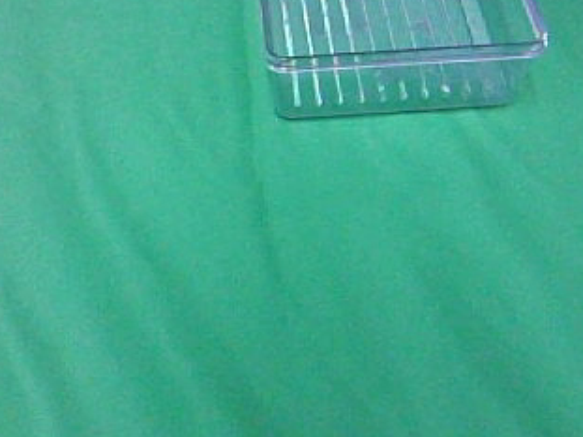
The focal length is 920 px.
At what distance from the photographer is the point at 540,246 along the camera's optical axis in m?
0.426

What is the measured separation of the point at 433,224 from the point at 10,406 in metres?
0.198

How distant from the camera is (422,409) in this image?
0.384 metres

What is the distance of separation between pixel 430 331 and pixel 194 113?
15.8 centimetres

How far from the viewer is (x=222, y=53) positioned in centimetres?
48.5

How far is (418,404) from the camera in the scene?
0.385 meters

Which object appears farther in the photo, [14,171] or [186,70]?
[186,70]

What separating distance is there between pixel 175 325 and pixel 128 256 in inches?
1.59

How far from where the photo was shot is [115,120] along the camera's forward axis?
0.458 metres

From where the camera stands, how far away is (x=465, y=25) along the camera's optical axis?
0.500m

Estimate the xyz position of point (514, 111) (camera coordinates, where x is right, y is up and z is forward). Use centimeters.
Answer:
(11.3, 5.4, 46.9)

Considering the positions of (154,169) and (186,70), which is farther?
(186,70)

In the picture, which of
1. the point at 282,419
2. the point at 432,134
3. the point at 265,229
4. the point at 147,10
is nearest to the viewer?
the point at 282,419

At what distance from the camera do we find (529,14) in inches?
17.32

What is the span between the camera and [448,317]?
40.6 centimetres

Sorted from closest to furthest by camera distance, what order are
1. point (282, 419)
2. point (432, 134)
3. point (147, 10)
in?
1. point (282, 419)
2. point (432, 134)
3. point (147, 10)

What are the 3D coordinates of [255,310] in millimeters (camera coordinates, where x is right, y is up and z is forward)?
(-15, -39, 404)

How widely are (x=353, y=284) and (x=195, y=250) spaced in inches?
2.83

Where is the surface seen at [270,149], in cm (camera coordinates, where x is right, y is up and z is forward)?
(-1.0, 3.4, 45.2)

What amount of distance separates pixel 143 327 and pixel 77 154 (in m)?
0.099

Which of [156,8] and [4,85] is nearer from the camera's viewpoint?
[4,85]

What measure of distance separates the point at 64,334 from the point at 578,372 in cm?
21.3

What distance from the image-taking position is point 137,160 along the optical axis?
44.5cm
